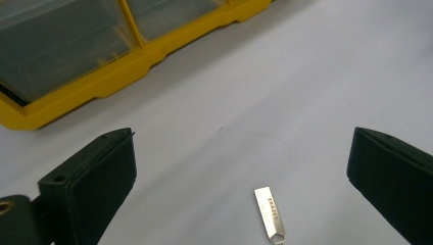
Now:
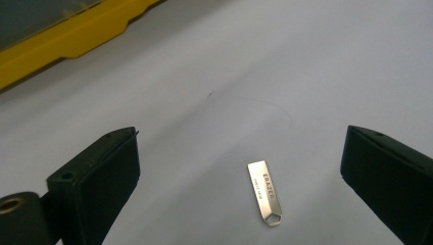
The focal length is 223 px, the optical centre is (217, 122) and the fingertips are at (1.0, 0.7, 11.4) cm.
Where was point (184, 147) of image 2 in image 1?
[197, 175]
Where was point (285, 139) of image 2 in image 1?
[286, 168]
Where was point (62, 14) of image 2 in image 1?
[97, 63]
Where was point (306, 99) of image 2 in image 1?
[304, 133]
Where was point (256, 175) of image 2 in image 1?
[261, 199]
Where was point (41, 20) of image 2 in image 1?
[81, 69]
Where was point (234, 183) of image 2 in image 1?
[242, 206]
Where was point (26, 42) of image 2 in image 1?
[67, 86]
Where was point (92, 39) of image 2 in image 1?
[120, 82]
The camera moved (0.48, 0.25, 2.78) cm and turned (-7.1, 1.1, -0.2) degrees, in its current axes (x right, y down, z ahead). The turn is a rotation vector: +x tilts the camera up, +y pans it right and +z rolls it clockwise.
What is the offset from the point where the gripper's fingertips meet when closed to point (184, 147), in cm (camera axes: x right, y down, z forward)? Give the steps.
Same point in image 1: (197, 175)
Lens distortion: small
With the camera's turn undone = (197, 175) rotated by (7.1, -1.1, 0.2) degrees = (193, 146)
Shift in x = 193 − 184 = 9 px, too small to triangulate
Estimated depth ≈ 15.4 cm
Right of the camera = (x − centre x) × depth ÷ focal length = (184 − 217) × 15.4 ÷ 223 = -2.3 cm
Down from the camera = (y − centre y) × depth ÷ focal length = (147 − 122) × 15.4 ÷ 223 = 1.7 cm
From the fingertips = (right, down, depth) − fingertips = (-2.3, 1.7, 15.4) − (1.0, 0.7, 11.4) = (-3.3, 1.0, 4.0) cm
Between the fingers? no
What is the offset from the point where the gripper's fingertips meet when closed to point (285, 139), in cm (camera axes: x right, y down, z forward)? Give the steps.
Same point in image 1: (286, 168)
Lens distortion: small
With the camera's turn undone = (286, 168) rotated by (7.1, -1.1, 0.2) degrees = (280, 140)
Shift in x = 280 − 285 = -5 px, too small to triangulate
Estimated depth ≈ 15.4 cm
Right of the camera = (x − centre x) × depth ÷ focal length = (285 − 217) × 15.4 ÷ 223 = 4.7 cm
Down from the camera = (y − centre y) × depth ÷ focal length = (139 − 122) × 15.4 ÷ 223 = 1.2 cm
From the fingertips = (right, down, depth) − fingertips = (4.7, 1.2, 15.4) − (1.0, 0.7, 11.4) = (3.7, 0.5, 4.0) cm
Between the fingers? no
